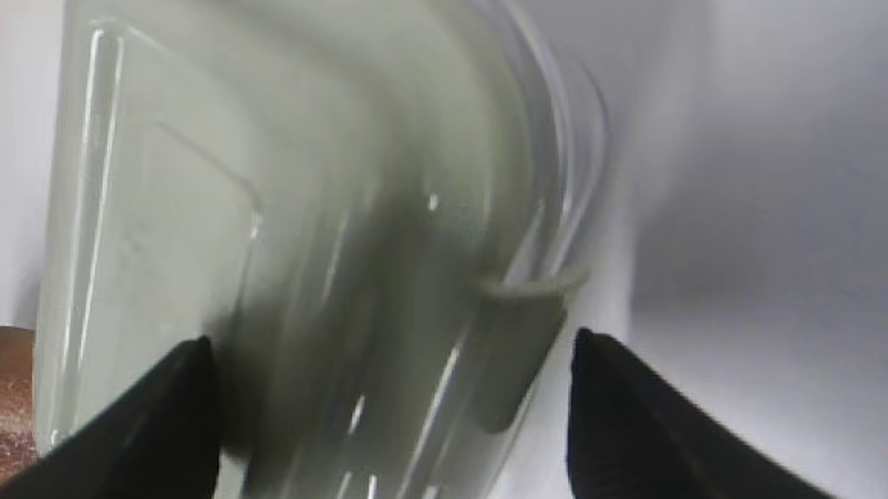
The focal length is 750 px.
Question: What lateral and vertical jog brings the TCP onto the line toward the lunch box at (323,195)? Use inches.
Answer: Left 0.4 in, up 1.4 in.

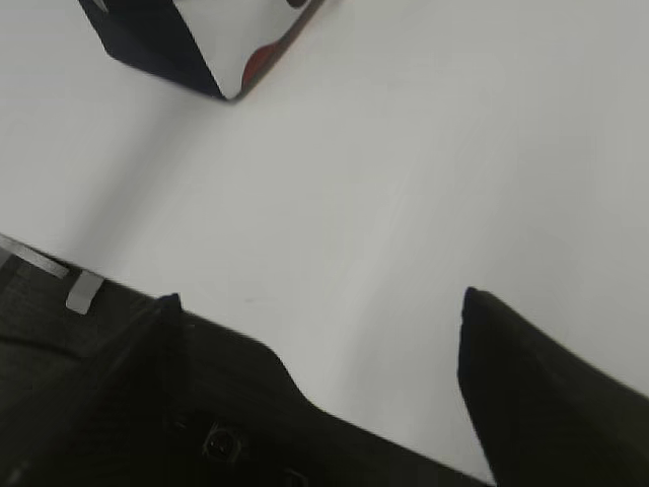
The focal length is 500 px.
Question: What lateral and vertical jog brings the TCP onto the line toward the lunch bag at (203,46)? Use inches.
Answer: Left 3.3 in, up 1.6 in.

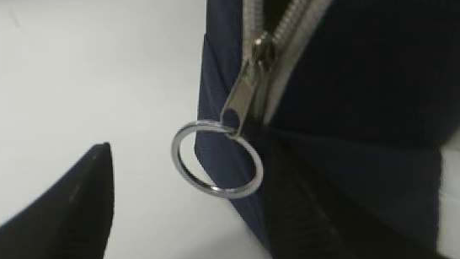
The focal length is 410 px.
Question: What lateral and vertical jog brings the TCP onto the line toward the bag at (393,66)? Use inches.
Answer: Right 2.0 in, up 1.4 in.

